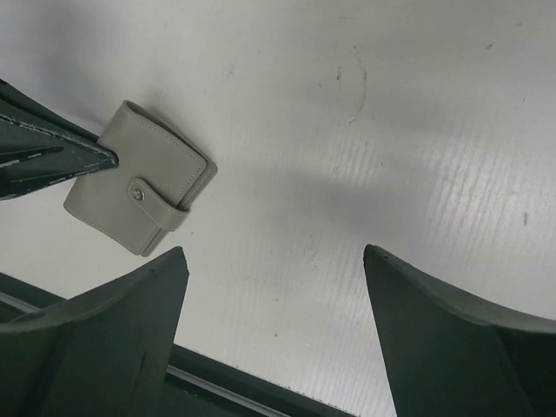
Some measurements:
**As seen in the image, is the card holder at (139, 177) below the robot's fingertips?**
No.

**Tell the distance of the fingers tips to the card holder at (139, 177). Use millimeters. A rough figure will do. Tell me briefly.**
Looks like 153 mm.

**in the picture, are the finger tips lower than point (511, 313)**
No.

